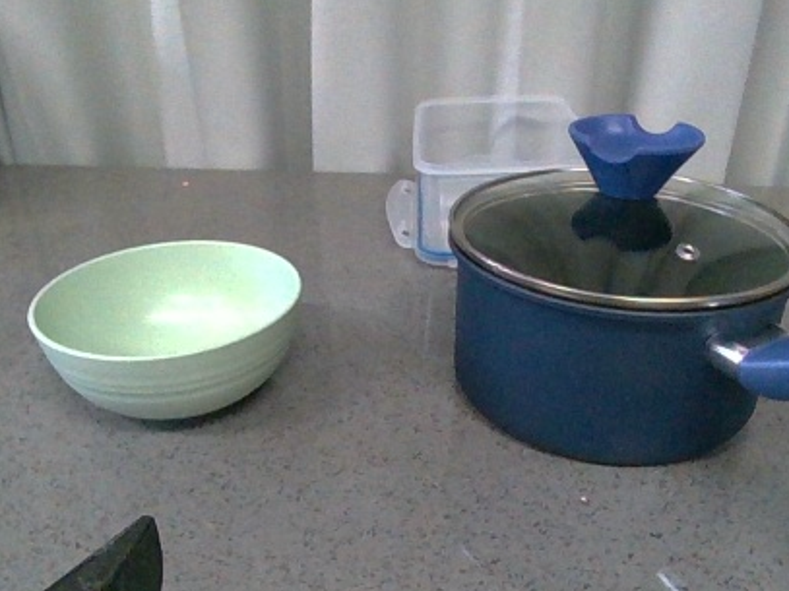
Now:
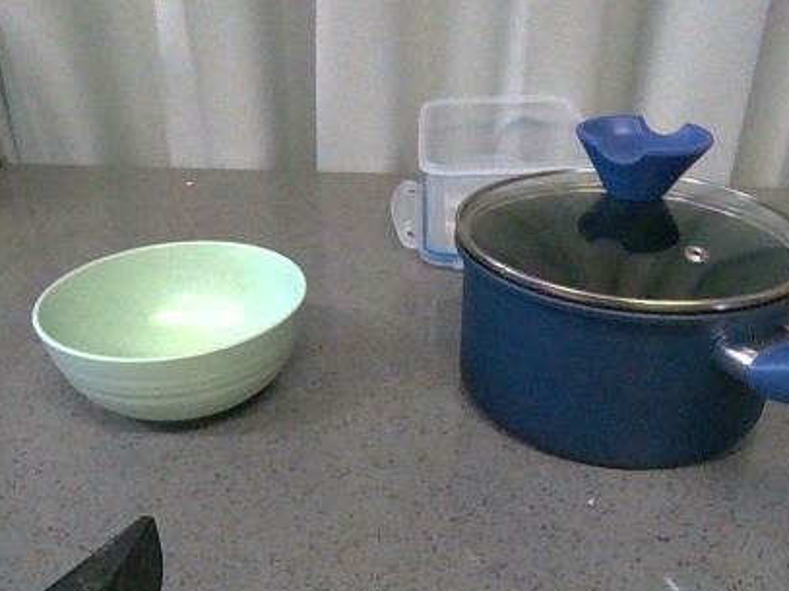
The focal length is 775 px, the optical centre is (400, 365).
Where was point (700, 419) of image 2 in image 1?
[693, 416]
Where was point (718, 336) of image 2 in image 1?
[709, 333]
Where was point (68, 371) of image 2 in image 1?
[64, 370]
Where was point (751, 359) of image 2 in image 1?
[741, 356]
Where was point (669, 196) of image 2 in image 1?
[662, 195]
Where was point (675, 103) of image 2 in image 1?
[670, 102]
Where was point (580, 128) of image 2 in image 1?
[572, 127]
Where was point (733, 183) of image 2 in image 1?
[727, 181]
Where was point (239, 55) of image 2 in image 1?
[235, 55]
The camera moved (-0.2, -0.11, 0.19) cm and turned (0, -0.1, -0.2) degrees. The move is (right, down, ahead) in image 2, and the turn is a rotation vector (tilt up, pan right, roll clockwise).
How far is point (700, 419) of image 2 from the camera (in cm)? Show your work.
Match in image 1: (693, 416)
Lens distortion: small
Corrected for the turn = (693, 416) rotated by (0, 0.1, 0.2) degrees = (694, 417)
Disparity in x = 694 − 700 = -6 px, too small to triangulate
Depth ≈ 34.6 cm
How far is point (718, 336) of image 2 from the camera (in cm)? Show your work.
Match in image 1: (709, 333)
Lens distortion: small
Corrected for the turn = (709, 333) rotated by (0, 0.1, 0.2) degrees = (711, 334)
Disparity in x = 711 − 718 = -7 px, too small to triangulate
Depth ≈ 31.7 cm
